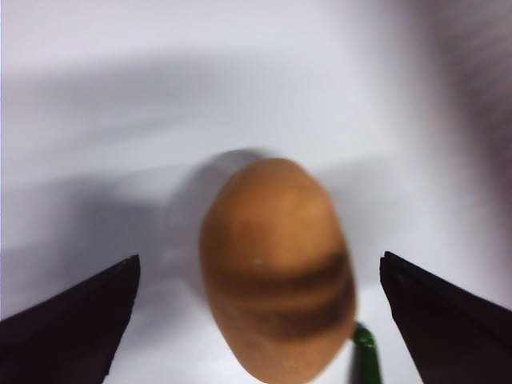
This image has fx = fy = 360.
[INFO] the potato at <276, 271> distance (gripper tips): 0.7 cm
